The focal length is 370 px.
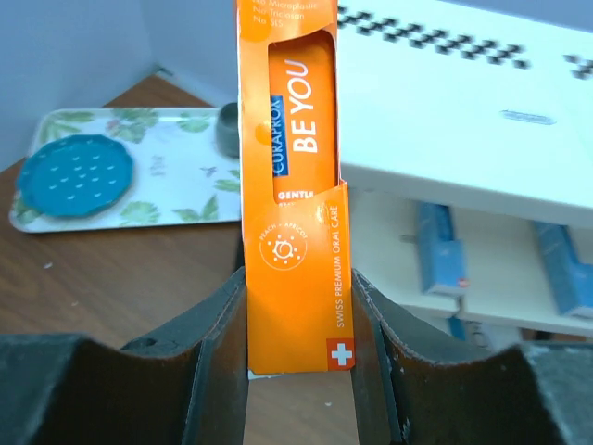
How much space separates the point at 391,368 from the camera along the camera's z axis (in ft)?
0.216

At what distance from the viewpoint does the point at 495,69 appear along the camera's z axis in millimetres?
316

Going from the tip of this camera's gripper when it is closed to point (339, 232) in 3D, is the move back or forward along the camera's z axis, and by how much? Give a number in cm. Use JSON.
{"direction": "back", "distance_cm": 2.3}

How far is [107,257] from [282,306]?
0.602 m

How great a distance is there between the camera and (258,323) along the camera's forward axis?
0.122 metres

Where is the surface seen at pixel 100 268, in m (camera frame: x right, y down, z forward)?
(-0.344, 0.068, 0.612)

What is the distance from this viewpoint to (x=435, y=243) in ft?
1.369

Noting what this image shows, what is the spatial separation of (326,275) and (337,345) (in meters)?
0.024

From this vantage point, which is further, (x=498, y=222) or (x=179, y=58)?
(x=179, y=58)

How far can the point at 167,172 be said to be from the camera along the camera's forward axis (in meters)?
0.728

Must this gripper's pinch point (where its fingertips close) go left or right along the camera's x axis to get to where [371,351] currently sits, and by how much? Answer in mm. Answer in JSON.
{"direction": "right", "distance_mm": 17}

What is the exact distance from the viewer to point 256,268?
0.406 feet

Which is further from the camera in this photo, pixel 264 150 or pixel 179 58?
pixel 179 58

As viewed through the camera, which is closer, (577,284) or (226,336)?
(226,336)

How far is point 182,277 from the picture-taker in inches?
24.60

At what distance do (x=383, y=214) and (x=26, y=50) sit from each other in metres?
0.700

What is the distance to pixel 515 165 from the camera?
0.821ft

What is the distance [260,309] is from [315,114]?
0.242 ft

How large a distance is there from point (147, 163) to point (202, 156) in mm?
109

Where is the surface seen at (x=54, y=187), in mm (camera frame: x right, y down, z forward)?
(-459, -74, 662)

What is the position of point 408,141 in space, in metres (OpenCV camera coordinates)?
(0.070, -0.059, 0.246)

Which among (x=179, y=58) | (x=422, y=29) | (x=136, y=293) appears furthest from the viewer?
(x=179, y=58)

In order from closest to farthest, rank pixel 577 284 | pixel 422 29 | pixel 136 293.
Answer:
pixel 422 29, pixel 577 284, pixel 136 293

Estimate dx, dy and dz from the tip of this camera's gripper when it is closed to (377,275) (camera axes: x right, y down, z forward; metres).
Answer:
(0.086, 0.037, 0.271)

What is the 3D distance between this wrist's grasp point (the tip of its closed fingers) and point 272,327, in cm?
3.3

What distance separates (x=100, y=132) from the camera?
761mm

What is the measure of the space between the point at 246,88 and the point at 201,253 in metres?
0.558
